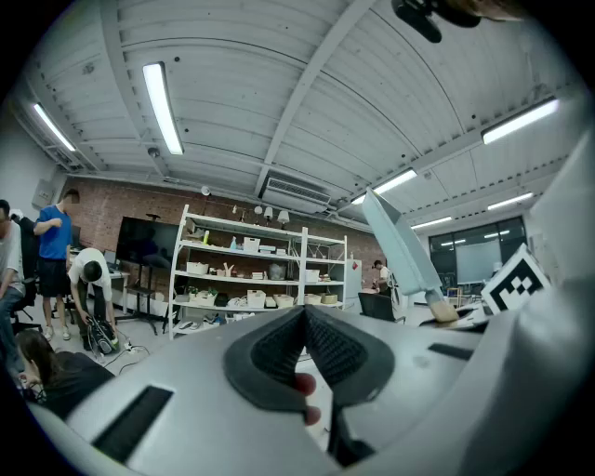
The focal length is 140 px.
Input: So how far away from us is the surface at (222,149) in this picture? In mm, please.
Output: About 1839 millimetres from the camera.
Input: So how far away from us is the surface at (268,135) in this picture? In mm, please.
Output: About 1631 millimetres from the camera.
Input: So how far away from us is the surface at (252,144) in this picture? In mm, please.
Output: About 1784 millimetres from the camera.
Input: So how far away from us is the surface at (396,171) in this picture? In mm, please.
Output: About 1956 millimetres from the camera.
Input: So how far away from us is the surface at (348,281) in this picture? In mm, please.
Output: About 2792 millimetres from the camera.
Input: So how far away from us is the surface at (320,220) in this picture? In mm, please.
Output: About 3536 millimetres from the camera.
